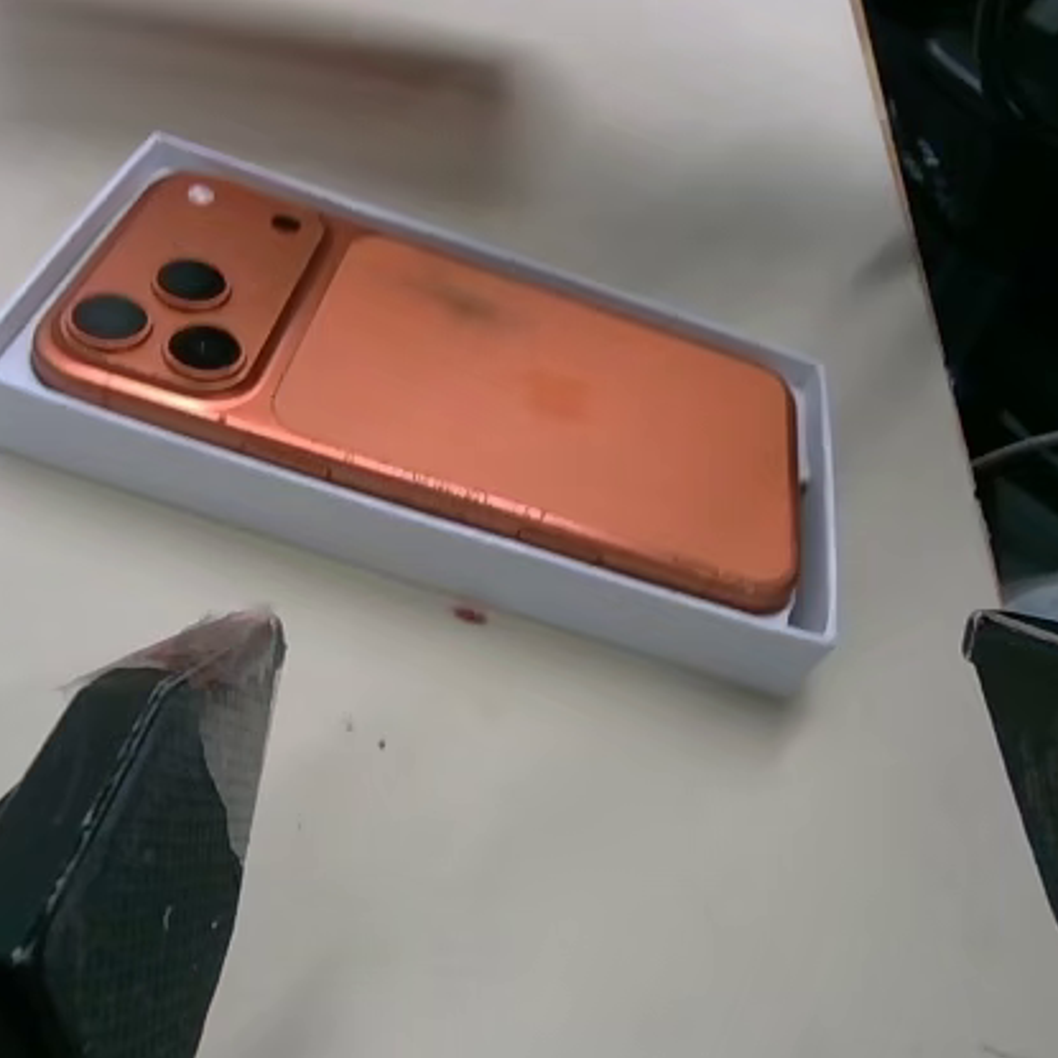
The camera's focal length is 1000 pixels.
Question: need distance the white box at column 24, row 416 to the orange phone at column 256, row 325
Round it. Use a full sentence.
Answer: The distance from the white box at column 24, row 416 to the orange phone at column 256, row 325 is 5 centimetres.

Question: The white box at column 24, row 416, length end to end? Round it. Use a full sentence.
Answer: At its longest, the white box at column 24, row 416 measures roughly 18 centimetres.

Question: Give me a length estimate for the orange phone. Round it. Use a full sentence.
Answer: In the real world, the longest dimension of the orange phone is about 16 centimetres.

